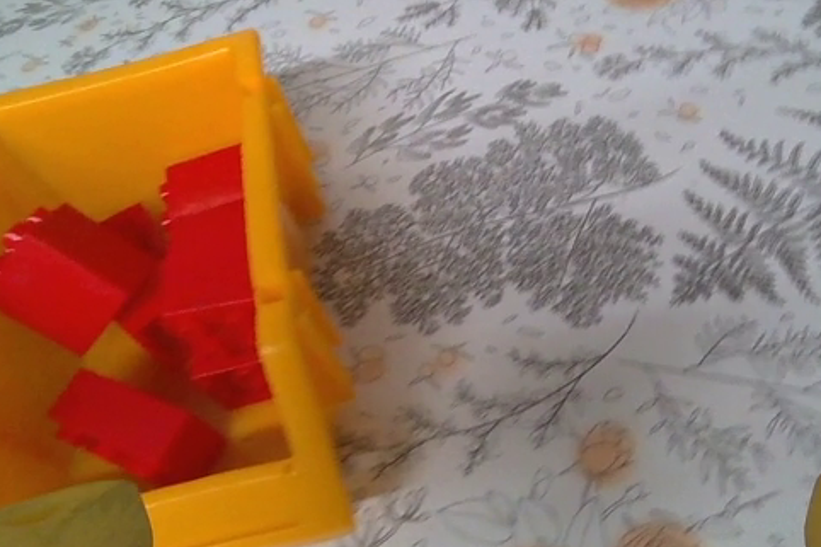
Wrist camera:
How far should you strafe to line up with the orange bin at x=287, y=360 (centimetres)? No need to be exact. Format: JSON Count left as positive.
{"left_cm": 5}
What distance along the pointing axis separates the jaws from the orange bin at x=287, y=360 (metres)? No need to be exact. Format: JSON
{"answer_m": 0.08}
